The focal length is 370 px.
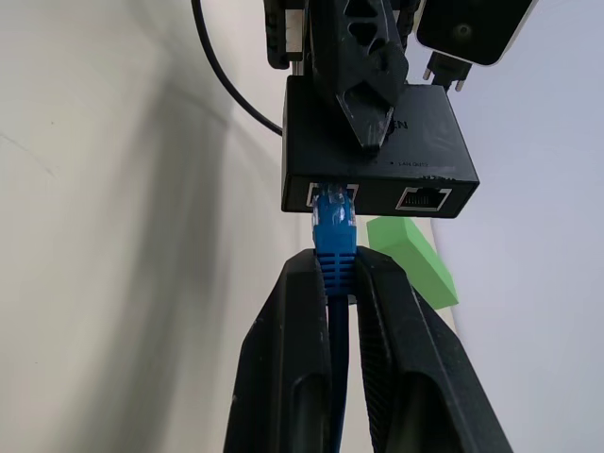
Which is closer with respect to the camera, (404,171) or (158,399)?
(404,171)

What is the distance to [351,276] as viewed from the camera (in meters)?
0.094

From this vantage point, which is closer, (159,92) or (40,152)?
(40,152)

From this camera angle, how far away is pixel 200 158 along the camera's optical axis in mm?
217

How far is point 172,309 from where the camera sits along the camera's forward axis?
160 millimetres

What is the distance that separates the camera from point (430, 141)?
4.15 inches

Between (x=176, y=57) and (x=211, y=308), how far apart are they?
0.518 ft

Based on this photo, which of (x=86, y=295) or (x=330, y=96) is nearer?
(x=330, y=96)

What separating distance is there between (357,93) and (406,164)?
2.3cm

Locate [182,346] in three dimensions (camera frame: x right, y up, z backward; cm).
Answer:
(-4.8, -5.1, -15.7)

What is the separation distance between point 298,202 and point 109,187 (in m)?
0.095

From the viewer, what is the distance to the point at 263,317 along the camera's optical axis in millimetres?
73

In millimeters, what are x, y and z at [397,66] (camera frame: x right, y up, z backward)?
(29, 46, -106)

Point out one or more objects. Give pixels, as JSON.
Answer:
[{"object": "blue cable", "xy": [334, 247]}]

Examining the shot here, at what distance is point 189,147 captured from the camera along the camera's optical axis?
0.212m

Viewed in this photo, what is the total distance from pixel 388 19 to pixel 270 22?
5.4cm

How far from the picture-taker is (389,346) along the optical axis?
0.062 meters

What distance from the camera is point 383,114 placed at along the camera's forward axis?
0.331 feet
